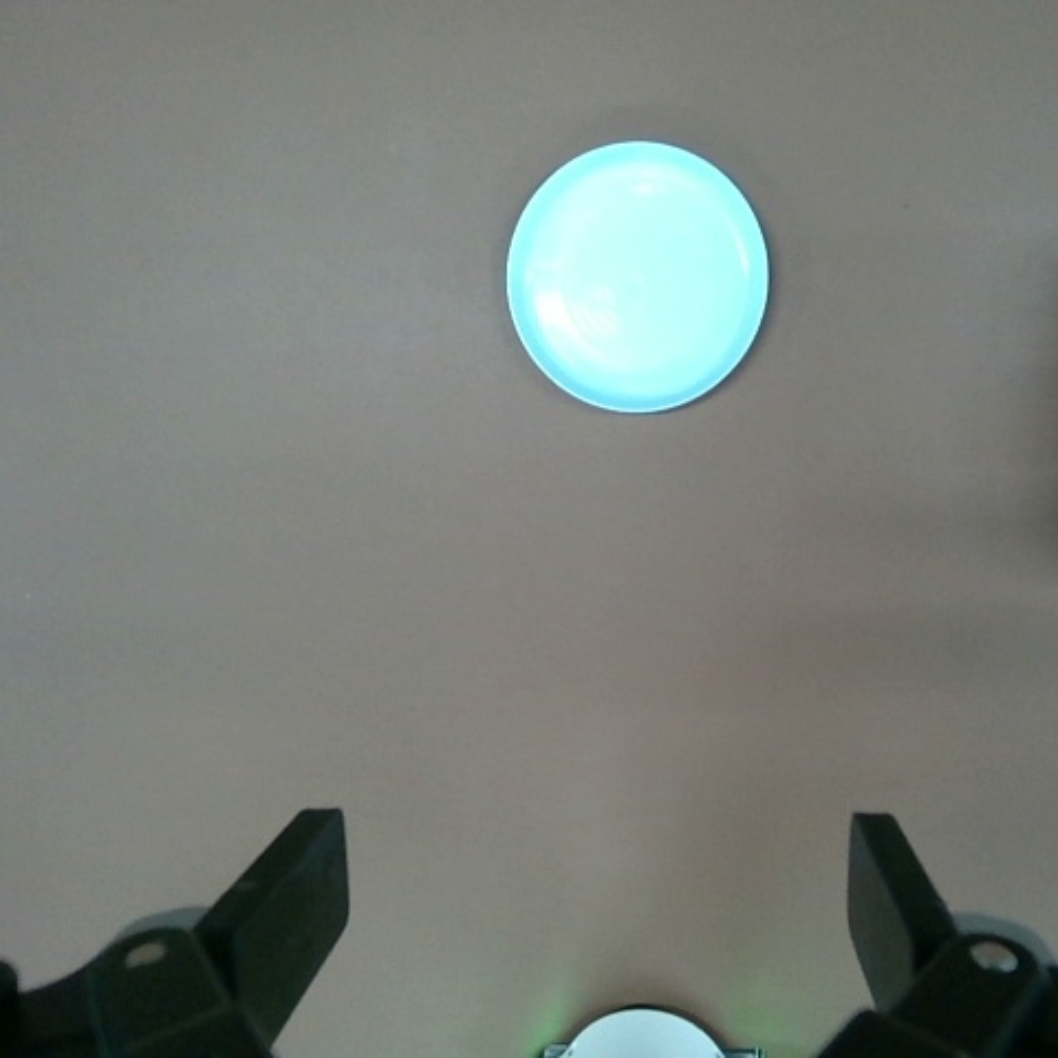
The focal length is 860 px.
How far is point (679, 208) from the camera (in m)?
0.600
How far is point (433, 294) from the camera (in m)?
0.631
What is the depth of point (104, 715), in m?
0.704
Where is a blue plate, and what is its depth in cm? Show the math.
Location: (635, 263)
Edges: (638, 142), (638, 411)
Size in pixels = 411 − 142 = 269 px
True size ≈ 18.5 cm
Distance from the camera = focal length × true size ÷ size in pixels = 860 × 18.5 ÷ 269 = 59.1 cm
